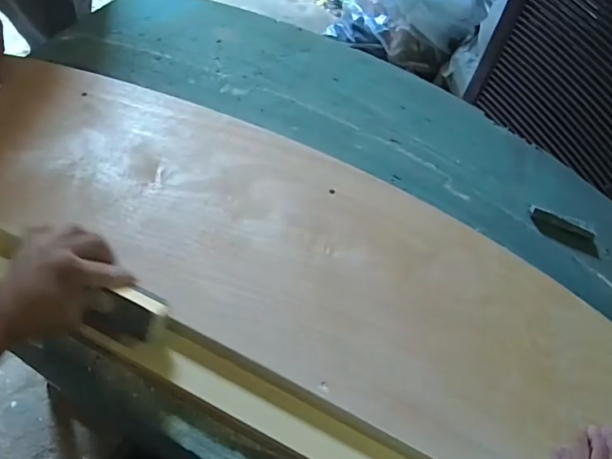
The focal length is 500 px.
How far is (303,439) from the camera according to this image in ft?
1.496

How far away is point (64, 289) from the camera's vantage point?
0.406m

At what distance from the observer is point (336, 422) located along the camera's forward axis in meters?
0.462

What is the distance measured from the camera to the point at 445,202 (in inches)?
28.75

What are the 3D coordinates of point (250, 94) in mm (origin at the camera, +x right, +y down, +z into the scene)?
(-80, -221, 800)

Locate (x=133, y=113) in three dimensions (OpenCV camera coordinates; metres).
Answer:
(-0.226, -0.165, 0.651)

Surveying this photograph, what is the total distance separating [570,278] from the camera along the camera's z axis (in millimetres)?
676

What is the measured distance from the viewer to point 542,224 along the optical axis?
76.5 cm

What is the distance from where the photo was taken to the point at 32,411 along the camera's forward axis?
0.997 meters

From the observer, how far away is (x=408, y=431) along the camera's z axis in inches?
18.31

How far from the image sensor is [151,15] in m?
0.935

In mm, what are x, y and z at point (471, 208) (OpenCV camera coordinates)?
(256, -40, 737)
